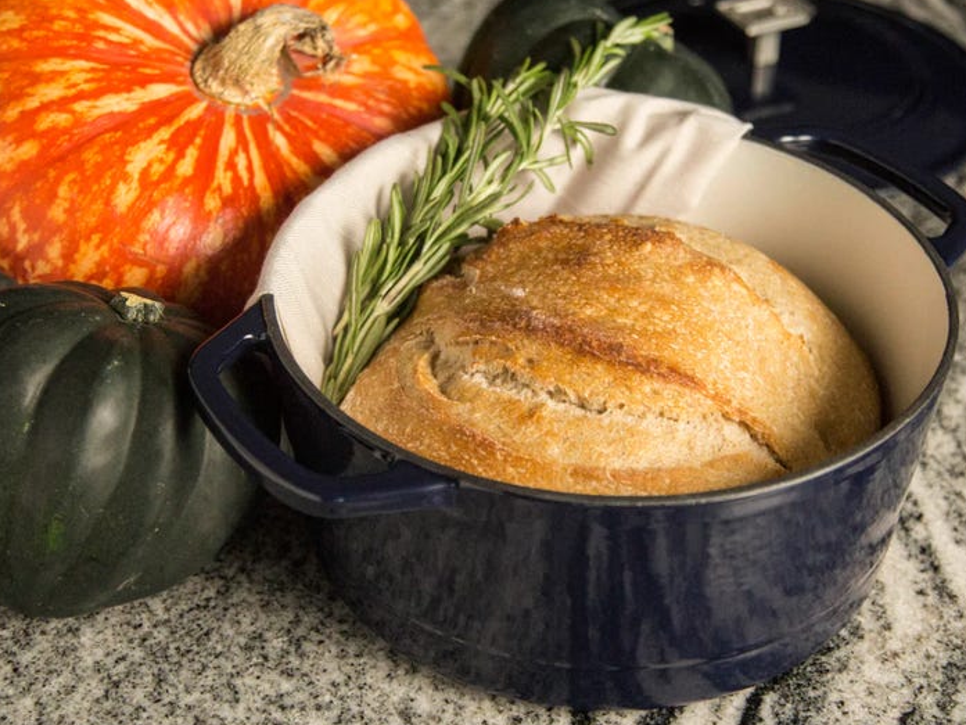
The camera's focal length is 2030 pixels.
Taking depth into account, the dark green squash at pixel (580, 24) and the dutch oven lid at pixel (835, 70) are 0.192 m apart.
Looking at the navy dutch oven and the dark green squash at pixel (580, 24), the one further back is the dark green squash.
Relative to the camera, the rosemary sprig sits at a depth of 0.833 m.
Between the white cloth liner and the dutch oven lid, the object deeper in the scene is the dutch oven lid.
